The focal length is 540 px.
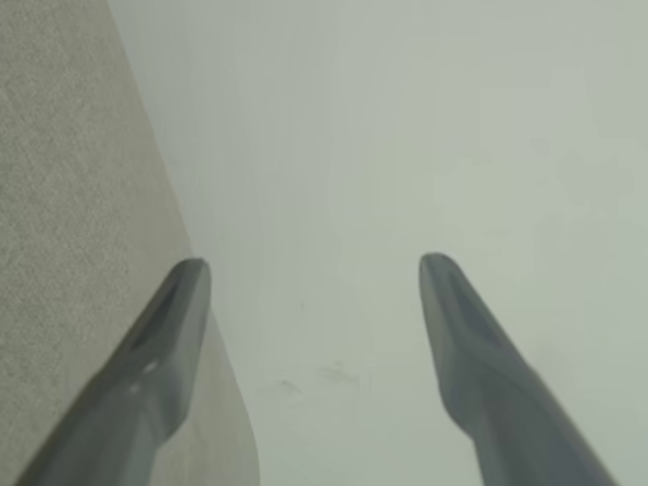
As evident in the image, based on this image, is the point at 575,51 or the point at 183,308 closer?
the point at 183,308

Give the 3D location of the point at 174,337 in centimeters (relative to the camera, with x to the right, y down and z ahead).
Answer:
(-2.4, 1.5, 8.5)

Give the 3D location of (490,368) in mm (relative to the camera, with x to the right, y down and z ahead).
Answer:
(24, 18, 78)

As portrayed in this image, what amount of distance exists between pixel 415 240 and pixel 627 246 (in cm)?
31.4

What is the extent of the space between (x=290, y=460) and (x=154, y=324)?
1.10 m

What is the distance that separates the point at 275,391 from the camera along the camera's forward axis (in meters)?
0.96

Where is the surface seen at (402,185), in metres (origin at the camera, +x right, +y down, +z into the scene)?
(0.103, -0.076, 0.693)

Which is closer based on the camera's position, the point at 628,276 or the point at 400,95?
the point at 400,95

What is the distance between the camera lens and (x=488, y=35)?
57.6 centimetres

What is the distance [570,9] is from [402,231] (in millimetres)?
337

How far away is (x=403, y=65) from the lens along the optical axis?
23.48 inches

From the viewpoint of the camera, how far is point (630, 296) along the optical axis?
0.81 m

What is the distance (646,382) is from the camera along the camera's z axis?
84.9cm

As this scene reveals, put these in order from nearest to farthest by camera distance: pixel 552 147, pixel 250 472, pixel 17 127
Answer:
1. pixel 17 127
2. pixel 250 472
3. pixel 552 147

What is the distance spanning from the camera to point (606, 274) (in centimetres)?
79.3

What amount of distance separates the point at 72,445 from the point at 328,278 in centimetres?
72.9

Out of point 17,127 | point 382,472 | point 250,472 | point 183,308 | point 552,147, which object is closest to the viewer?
point 183,308

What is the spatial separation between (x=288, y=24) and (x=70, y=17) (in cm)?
31.6

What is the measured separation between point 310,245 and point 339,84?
0.784ft

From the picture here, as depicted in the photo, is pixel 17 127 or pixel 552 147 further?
pixel 552 147

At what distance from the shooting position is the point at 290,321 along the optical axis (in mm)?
850

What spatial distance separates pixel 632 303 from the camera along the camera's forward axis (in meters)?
0.81

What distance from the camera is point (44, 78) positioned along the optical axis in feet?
0.83
